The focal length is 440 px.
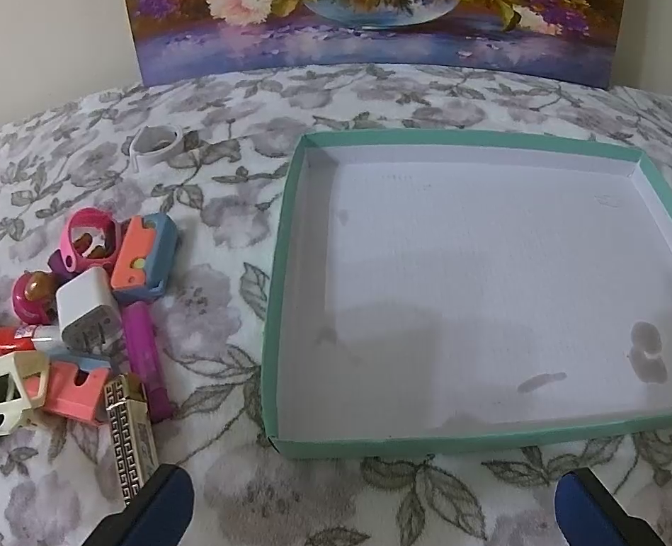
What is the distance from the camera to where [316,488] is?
0.627 feet

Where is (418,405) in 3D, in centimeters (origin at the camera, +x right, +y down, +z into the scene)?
(4.2, 6.7, 21.2)

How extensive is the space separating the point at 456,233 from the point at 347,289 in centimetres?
8.5

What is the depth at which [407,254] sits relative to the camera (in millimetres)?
275

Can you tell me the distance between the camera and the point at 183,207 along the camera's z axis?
0.33 meters

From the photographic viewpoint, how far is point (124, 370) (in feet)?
0.80

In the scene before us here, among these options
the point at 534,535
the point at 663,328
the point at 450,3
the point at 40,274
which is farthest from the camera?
the point at 450,3

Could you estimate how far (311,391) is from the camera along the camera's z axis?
222 mm

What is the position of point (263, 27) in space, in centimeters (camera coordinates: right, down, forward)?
(-8.9, -29.2, 45.4)

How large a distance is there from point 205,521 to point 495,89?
18.37 inches

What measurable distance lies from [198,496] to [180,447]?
0.03 m

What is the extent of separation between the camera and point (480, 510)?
17.6cm

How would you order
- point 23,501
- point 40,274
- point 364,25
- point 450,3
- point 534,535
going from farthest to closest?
point 364,25 > point 450,3 > point 40,274 > point 23,501 > point 534,535

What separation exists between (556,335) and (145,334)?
0.24m

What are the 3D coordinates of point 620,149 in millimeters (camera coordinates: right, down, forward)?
(235, -115, 303)

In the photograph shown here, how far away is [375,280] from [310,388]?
78 millimetres

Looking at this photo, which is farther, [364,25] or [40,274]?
[364,25]

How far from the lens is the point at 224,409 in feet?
0.73

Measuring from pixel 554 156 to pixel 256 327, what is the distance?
0.872 ft

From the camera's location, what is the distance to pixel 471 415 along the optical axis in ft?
0.67

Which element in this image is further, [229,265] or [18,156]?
[18,156]

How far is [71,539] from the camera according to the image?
0.18 m

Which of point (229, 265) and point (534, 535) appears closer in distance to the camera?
point (534, 535)
